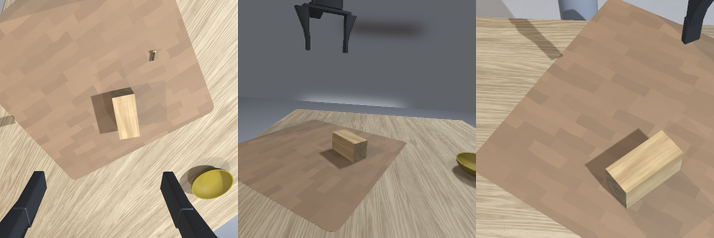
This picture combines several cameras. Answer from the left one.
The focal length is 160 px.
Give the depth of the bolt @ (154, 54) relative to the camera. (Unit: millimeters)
333 mm
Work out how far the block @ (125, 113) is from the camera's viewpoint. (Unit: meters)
0.332 m
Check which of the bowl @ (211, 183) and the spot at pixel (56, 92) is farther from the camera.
the bowl @ (211, 183)
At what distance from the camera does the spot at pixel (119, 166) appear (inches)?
17.9 in
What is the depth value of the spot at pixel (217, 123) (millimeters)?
423 mm
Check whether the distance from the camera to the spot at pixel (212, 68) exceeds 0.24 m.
yes
